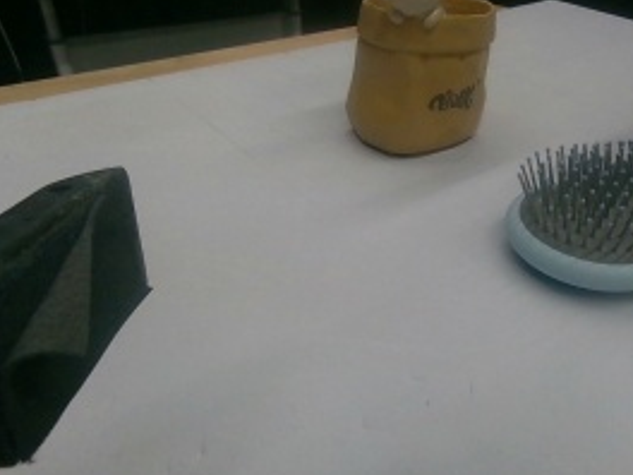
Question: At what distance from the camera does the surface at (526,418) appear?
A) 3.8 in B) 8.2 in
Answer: B

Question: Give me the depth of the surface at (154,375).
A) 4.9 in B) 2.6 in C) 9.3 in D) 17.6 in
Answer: C

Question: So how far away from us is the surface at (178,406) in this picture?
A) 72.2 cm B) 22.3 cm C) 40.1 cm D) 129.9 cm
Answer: B

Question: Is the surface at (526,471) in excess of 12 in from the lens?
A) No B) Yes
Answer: A

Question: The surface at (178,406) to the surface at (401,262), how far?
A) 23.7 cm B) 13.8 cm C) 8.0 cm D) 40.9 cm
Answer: B

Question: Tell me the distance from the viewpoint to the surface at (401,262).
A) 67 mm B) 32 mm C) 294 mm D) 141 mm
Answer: C

